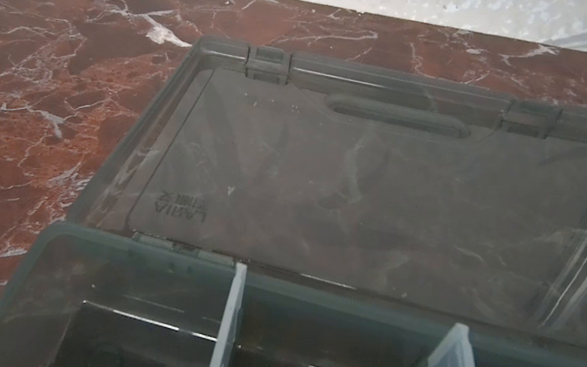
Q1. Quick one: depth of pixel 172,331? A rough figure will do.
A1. about 17cm

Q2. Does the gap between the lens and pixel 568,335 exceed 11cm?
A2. yes

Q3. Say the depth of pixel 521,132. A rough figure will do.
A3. about 31cm

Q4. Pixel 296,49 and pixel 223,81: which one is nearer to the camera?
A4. pixel 223,81

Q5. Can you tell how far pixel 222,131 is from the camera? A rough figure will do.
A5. about 26cm

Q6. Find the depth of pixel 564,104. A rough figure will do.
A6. about 35cm

